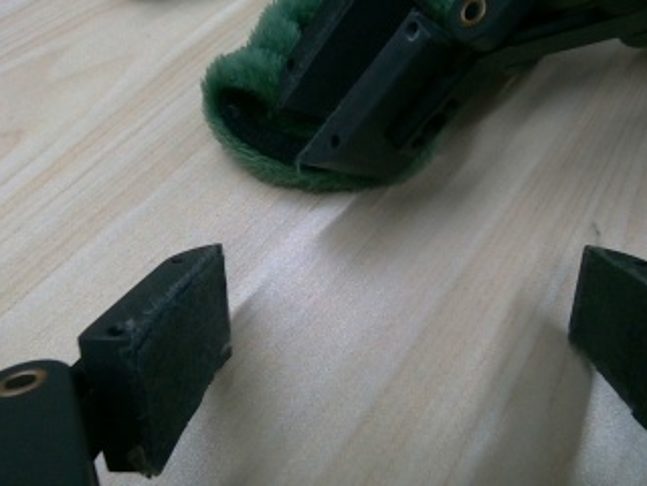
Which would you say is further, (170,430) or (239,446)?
(239,446)

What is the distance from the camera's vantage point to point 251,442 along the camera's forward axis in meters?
0.09

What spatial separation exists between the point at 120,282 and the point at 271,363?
1.76 inches

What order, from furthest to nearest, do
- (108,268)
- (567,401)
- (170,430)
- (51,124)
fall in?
(51,124) → (108,268) → (567,401) → (170,430)

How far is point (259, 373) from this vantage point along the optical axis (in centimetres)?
10.1

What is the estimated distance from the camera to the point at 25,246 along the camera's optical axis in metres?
0.12

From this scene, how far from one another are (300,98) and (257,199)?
30 mm

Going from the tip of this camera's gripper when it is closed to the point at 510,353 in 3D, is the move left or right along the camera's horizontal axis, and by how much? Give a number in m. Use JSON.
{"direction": "right", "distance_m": 0.024}

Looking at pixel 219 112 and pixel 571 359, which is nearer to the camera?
pixel 571 359

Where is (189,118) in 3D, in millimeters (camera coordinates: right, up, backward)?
(-41, 38, -139)

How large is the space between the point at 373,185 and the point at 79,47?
0.381 ft

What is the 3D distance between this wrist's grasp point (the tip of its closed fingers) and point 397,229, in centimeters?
1.1

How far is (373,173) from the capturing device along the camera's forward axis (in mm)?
106

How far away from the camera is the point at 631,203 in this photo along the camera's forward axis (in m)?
0.11

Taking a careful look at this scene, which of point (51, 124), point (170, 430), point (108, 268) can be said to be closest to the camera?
point (170, 430)

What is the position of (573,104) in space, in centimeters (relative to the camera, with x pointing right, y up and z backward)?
(7.9, 4.4, -13.2)

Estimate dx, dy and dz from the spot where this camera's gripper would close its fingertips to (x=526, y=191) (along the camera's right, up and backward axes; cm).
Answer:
(3.7, 2.2, -0.6)

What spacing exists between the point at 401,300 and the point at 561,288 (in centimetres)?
4.0

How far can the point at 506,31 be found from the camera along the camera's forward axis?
0.07 m

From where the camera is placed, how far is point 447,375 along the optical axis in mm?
97

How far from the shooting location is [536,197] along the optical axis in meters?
0.12

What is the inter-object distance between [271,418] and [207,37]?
5.08 inches

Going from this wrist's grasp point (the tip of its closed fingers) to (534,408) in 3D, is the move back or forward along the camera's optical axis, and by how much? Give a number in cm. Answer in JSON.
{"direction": "back", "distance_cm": 2.0}

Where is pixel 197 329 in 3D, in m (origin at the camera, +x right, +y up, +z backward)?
(-0.021, -0.015, -0.076)

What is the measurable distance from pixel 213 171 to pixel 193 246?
0.02 meters

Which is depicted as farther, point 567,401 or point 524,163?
point 524,163

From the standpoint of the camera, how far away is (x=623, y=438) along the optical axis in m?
0.09
